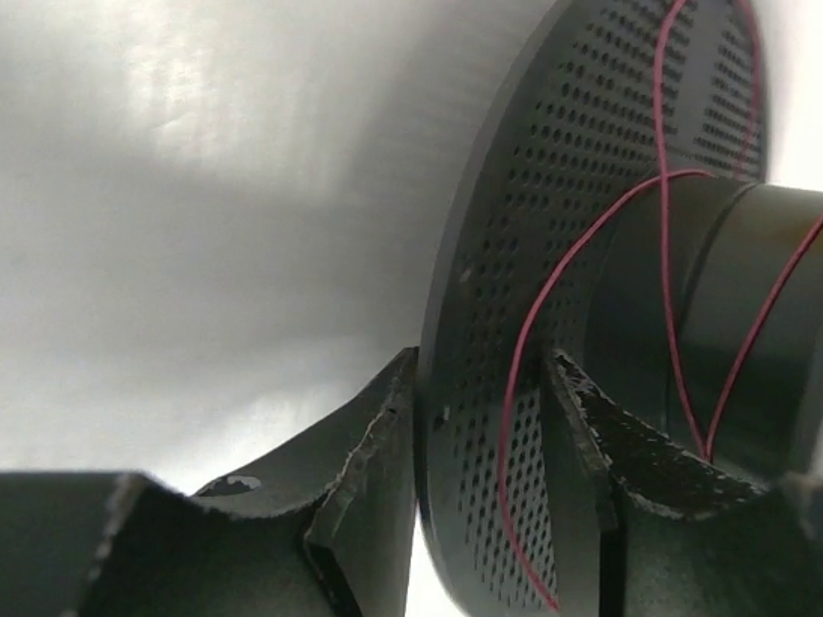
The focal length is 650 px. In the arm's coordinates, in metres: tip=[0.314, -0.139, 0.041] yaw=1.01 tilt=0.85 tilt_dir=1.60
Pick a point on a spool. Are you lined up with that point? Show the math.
Spool: pixel (555, 215)
Where the gripper would land, going straight down: (482, 376)
Error right in the picture ≈ 0.023 m
Error up in the picture ≈ 0.033 m
Picture right, in the arm's axes = (cos(yaw), sin(yaw)) = (cos(1.01), sin(1.01)) = (0.532, 0.847)
Picture up, in the arm's axes = (-sin(yaw), cos(yaw)) = (-0.847, 0.532)
Move = error right * picture right + error up * picture up = 0.023 * (0.532, 0.847) + 0.033 * (-0.847, 0.532) = (-0.016, 0.037) m
Goal = tip + move = (0.314, -0.139) + (-0.016, 0.037) = (0.298, -0.102) m
Length of the move = sqrt((-0.016)^2 + 0.037^2) = 0.040 m
Lined up (within 0.02 m)? 0.040 >= 0.02, so no
